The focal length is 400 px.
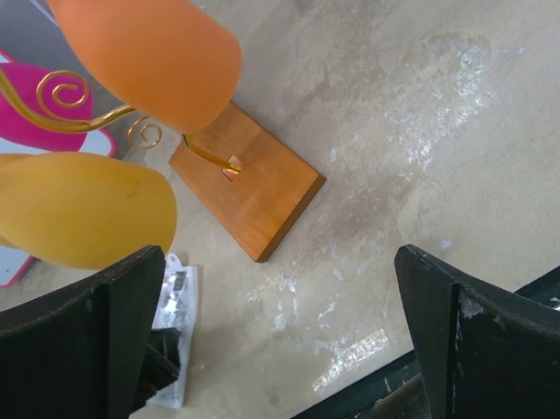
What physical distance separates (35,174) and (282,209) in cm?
24.8

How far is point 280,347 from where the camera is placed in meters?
0.423

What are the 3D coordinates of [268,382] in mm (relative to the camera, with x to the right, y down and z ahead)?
(-13, 187, 424)

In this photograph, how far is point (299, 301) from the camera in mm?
420

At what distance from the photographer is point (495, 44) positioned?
354 mm

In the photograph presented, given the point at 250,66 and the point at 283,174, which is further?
the point at 250,66

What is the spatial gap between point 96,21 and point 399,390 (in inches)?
10.75

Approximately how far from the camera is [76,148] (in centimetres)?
41.6

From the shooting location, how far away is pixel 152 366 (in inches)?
16.09

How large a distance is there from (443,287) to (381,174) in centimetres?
29.8

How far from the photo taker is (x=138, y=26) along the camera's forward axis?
0.229 metres

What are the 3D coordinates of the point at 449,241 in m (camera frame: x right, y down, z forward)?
(0.150, 0.028, 0.347)

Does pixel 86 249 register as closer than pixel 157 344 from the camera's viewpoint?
Yes

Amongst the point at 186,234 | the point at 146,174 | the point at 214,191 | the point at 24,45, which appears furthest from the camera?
the point at 24,45

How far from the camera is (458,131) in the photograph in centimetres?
35.9

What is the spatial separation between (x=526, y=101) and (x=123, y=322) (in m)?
0.358

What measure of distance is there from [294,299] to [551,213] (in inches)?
9.80

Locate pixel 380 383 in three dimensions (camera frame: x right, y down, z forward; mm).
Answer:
(92, 160, 360)

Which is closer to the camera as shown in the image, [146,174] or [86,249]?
[86,249]

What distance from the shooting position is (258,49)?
1.705 feet

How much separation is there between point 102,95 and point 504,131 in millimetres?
659

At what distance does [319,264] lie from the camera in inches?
16.32

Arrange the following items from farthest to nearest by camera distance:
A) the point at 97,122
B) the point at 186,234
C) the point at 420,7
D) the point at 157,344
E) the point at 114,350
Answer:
the point at 186,234
the point at 157,344
the point at 420,7
the point at 97,122
the point at 114,350
